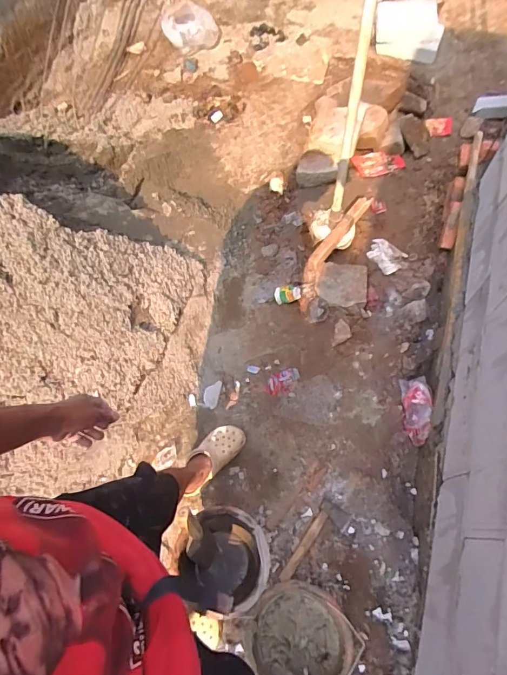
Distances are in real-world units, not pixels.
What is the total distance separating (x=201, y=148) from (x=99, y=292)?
93.7cm

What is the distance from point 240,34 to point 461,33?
101.3cm

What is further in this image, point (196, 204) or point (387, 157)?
point (387, 157)

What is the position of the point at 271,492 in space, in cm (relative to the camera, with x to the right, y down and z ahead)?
(5.3, 47.1, 128.7)

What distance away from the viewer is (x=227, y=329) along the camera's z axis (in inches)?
59.61

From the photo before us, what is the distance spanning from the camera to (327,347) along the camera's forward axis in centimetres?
148.9

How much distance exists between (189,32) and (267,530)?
2.166m

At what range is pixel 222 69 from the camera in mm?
2044

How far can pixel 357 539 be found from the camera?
122.0 cm

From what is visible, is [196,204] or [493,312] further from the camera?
[196,204]

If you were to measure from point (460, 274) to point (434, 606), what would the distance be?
102.3 cm

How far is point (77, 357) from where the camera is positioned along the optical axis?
46.51 inches

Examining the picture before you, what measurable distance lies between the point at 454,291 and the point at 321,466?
2.492 feet

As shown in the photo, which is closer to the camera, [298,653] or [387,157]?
[298,653]

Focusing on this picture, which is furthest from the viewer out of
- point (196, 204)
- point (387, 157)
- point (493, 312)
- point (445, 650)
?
point (387, 157)

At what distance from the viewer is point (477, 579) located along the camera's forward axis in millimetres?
849

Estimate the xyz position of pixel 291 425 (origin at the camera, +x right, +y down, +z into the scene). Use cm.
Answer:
(12.4, 29.0, 139.8)

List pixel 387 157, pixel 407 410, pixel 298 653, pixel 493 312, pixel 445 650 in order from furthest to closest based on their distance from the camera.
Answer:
pixel 387 157
pixel 407 410
pixel 493 312
pixel 298 653
pixel 445 650

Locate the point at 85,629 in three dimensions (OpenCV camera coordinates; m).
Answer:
(-0.123, 0.214, 0.309)

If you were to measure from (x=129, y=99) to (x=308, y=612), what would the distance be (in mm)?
2042

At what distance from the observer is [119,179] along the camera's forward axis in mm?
1720

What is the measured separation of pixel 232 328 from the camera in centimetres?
152.0

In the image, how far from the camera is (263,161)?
183.5 cm
